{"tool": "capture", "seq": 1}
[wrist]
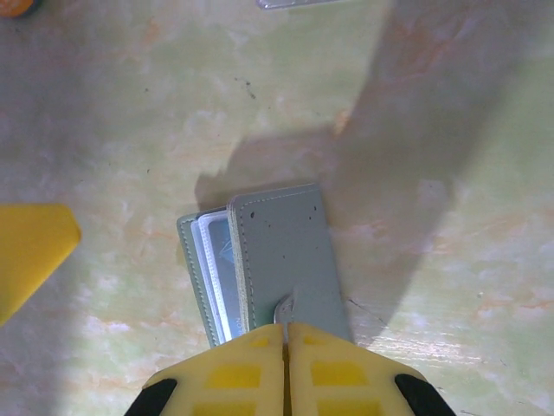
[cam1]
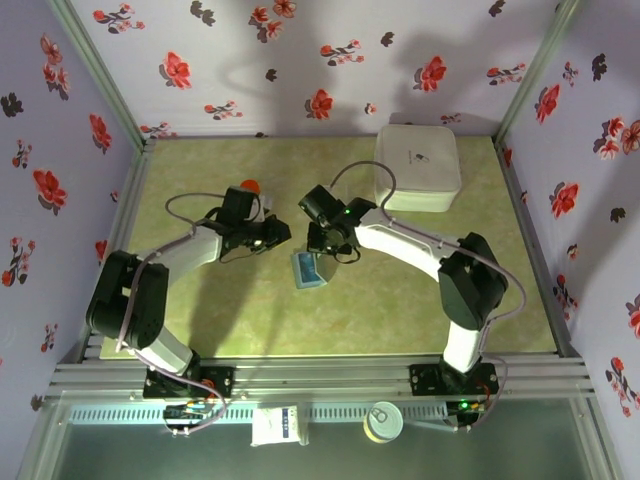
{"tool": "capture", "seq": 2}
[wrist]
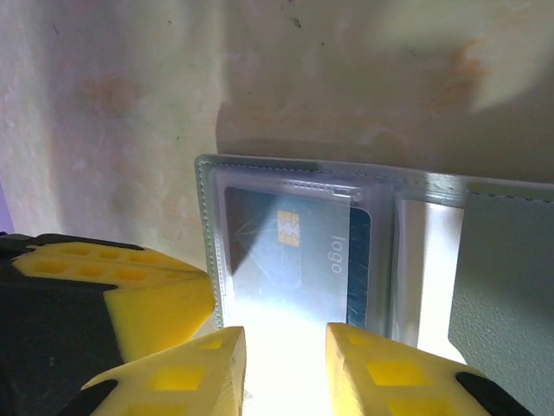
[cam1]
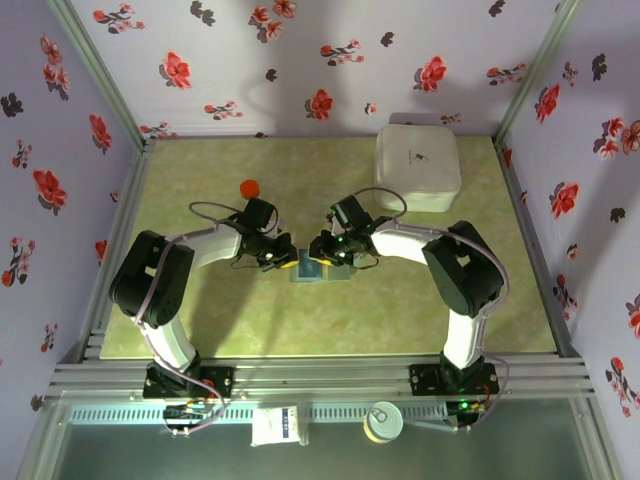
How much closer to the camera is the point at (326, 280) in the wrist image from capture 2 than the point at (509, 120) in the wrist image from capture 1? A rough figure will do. 5 centimeters
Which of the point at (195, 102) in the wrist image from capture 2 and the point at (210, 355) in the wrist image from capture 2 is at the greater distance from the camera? The point at (195, 102) in the wrist image from capture 2
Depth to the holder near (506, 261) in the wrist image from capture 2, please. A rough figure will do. ~7 centimeters
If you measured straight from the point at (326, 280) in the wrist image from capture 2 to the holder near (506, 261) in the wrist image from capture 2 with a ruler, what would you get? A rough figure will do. ~5 centimeters
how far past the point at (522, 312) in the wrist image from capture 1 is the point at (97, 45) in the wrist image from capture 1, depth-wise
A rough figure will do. ~4 centimeters
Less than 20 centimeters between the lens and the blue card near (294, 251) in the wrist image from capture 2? Yes
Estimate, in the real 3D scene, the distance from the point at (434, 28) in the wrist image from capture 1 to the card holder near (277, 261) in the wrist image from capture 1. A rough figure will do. ~13 centimeters
